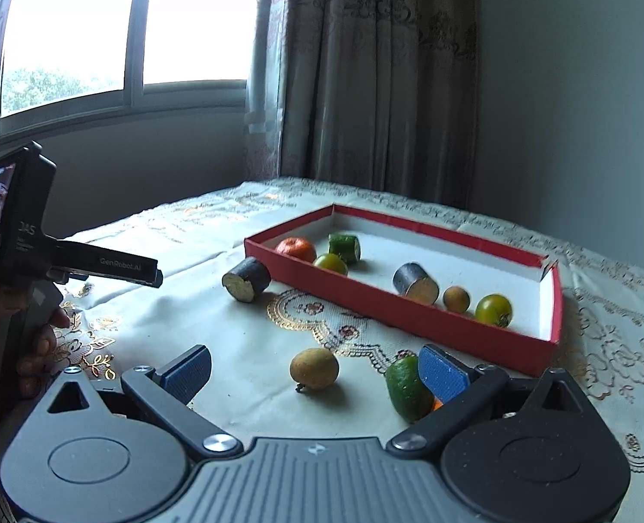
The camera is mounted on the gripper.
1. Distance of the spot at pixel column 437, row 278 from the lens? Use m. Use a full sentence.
From the viewpoint of this photo, the spot at pixel column 437, row 278 is 0.342 metres away.
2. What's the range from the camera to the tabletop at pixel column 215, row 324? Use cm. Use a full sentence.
Relative to the camera, the tabletop at pixel column 215, row 324 sits at a depth of 25.5 centimetres.
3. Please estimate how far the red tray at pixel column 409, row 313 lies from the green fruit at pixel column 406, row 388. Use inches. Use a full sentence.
A string stretched from the red tray at pixel column 409, row 313 to the green fruit at pixel column 406, row 388 would measure 3.2 inches.
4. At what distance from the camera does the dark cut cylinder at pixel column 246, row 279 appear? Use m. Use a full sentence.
From the viewpoint of this photo, the dark cut cylinder at pixel column 246, row 279 is 0.277 metres away.
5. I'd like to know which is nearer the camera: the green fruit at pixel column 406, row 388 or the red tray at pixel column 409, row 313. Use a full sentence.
Of the green fruit at pixel column 406, row 388 and the red tray at pixel column 409, row 313, the one in front from the camera's view is the green fruit.
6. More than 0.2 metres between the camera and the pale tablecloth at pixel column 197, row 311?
Yes.
